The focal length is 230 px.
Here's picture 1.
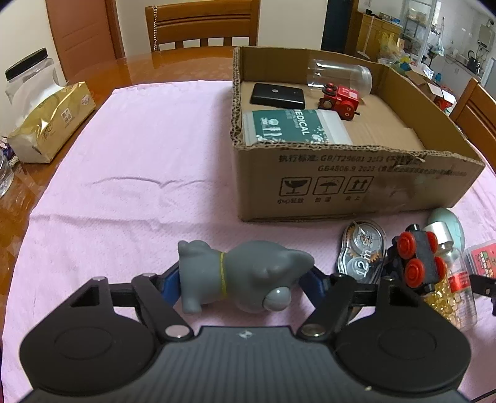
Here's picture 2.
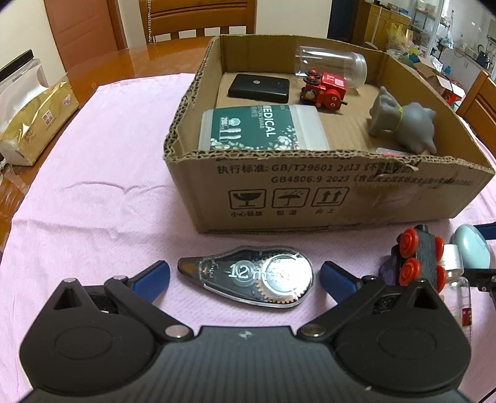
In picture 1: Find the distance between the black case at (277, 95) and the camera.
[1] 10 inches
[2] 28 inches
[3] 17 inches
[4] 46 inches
1
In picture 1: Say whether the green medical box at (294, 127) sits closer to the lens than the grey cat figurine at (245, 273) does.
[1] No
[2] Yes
1
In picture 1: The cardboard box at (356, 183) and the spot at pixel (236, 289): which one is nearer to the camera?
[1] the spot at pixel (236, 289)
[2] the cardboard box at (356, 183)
1
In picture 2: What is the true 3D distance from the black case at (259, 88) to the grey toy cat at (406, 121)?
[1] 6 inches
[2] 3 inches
1
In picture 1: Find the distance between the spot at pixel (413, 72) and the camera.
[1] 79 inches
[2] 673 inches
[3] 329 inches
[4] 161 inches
1
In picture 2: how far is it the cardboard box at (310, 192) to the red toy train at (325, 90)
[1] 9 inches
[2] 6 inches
2
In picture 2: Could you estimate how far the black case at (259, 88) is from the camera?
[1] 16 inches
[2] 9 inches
2
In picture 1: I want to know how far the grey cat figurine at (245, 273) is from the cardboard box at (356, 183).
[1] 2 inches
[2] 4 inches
2
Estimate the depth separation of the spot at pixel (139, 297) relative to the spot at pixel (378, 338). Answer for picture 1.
1 inch
